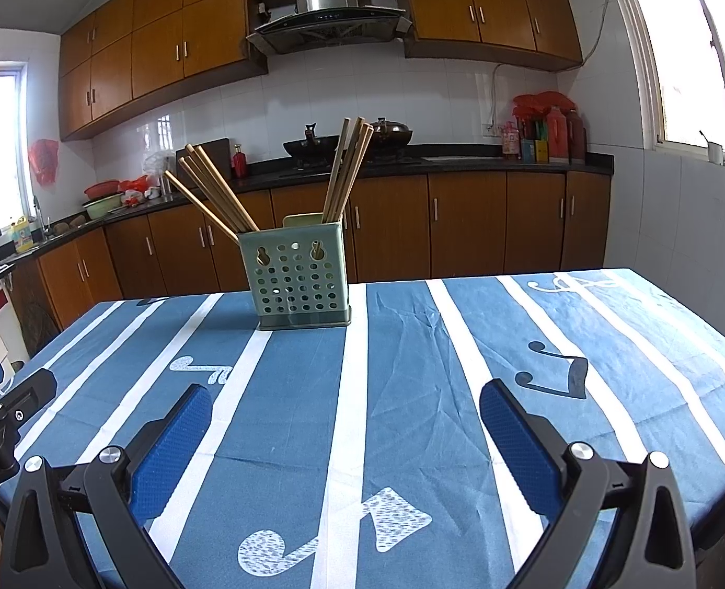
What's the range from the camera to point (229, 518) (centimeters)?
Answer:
Looks like 18.4 cm.
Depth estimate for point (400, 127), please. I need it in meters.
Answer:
Roughly 1.531 m.
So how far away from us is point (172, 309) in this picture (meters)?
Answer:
Point (172, 309) sits about 0.519 m away.
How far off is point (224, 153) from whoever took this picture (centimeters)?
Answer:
Looks like 183.3 cm.
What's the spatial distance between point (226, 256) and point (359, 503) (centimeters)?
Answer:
Roughly 159.6 cm in a straight line.
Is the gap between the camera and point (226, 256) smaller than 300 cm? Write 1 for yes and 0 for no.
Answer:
1
